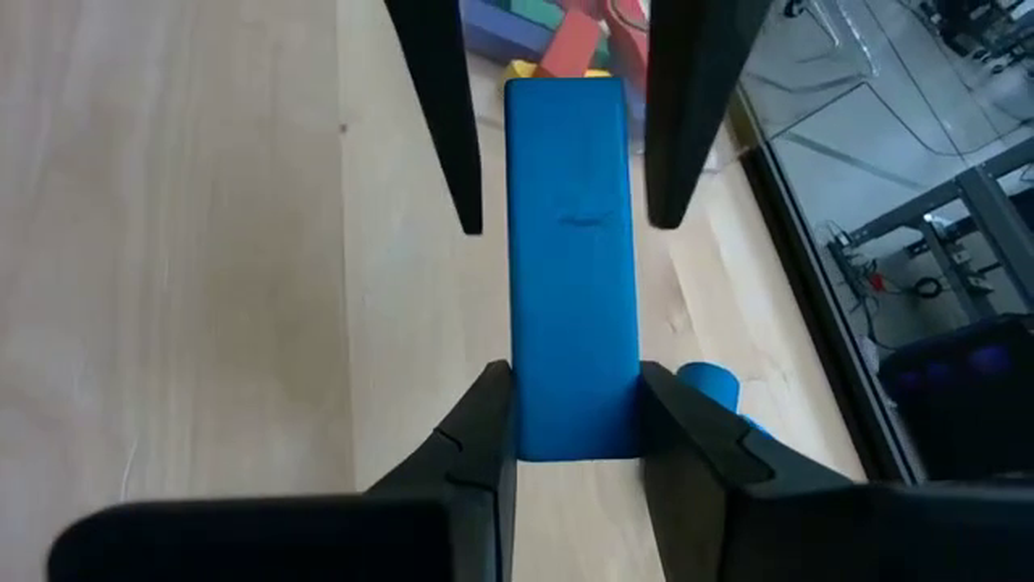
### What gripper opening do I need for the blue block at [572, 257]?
Approx. 2.4 cm

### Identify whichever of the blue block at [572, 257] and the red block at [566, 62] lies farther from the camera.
The red block

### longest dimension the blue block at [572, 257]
Approx. 7.4 cm

